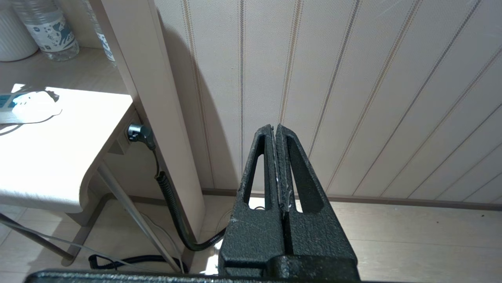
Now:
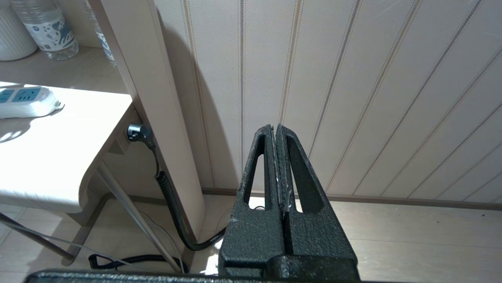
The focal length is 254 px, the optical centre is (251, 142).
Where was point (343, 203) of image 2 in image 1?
[343, 203]
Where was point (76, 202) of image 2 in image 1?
[76, 202]
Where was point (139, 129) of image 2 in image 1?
[139, 129]
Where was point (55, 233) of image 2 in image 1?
[55, 233]
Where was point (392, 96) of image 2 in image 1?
[392, 97]
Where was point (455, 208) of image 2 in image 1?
[455, 208]
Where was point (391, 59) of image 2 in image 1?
[391, 60]
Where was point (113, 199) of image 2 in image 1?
[113, 199]
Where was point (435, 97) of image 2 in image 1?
[434, 98]
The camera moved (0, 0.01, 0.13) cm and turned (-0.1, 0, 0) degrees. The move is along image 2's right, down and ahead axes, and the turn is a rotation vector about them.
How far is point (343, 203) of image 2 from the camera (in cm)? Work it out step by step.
In image 1: (343, 203)
Lens distortion: small
Without the rotation = (343, 203) rotated by (0.1, 0, 0) degrees = (343, 203)
Disparity in x = 343 - 343 = 0 px, too small to triangulate
Depth by eye: about 112.1 cm
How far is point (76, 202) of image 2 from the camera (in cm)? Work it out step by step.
In image 1: (76, 202)
Lens distortion: small
Without the rotation = (76, 202) rotated by (0.1, 0, 0) degrees = (76, 202)
Disparity in x = 76 - 76 = 0 px, too small to triangulate
Depth by eye: about 34.6 cm
